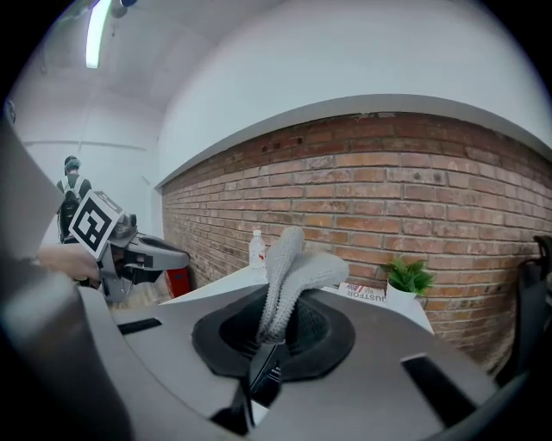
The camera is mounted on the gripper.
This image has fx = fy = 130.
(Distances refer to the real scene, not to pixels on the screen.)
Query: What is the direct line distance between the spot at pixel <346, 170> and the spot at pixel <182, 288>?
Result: Roughly 1668mm.
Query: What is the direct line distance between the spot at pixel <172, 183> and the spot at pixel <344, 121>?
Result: Roughly 2033mm.
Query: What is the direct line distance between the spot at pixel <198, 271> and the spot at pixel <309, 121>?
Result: Roughly 1473mm.
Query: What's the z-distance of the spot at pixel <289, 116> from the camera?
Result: Roughly 425mm.
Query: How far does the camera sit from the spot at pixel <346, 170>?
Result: The depth is 438mm.
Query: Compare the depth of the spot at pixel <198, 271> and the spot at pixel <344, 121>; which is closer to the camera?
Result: That's the spot at pixel <344, 121>.
